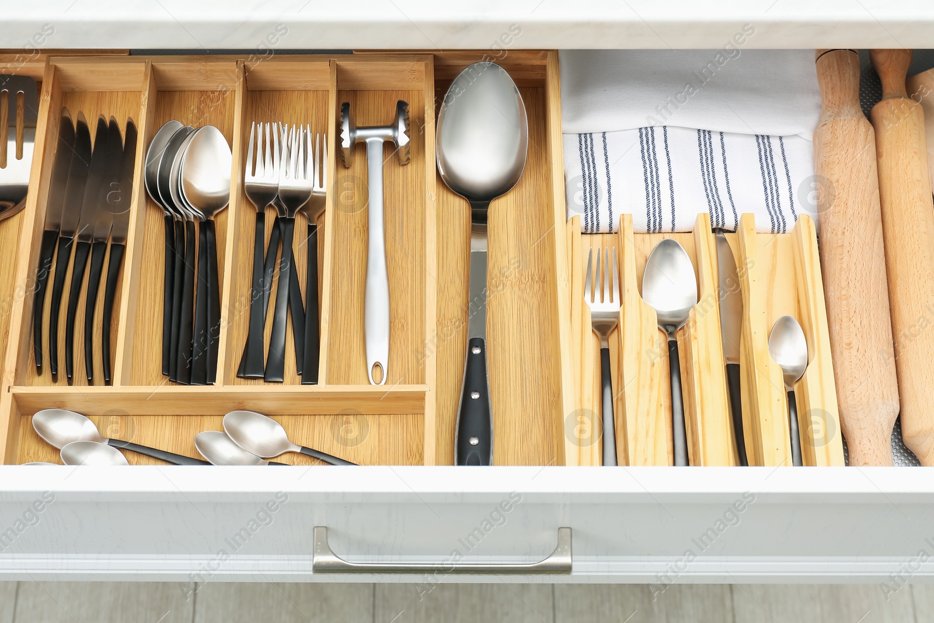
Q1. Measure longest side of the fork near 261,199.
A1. Probably 212 mm.

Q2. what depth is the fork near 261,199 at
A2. I'd estimate 805 mm.

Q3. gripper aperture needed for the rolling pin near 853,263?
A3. My estimate is 48 mm.

